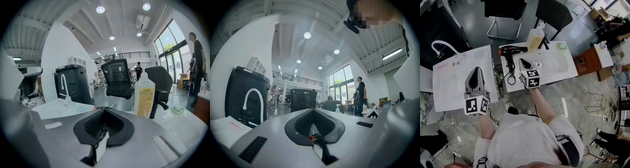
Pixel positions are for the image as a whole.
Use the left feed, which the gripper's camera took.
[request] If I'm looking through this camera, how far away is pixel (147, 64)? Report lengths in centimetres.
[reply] It's about 475.6cm away.
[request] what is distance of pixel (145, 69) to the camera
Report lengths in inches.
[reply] Roughly 19.5in.
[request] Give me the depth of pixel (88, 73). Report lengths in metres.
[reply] Depth: 3.119m.
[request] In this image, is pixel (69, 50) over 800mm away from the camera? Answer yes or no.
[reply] yes
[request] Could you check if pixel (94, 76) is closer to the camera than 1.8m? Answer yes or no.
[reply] no
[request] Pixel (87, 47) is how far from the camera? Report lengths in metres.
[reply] I'd say 5.493m.
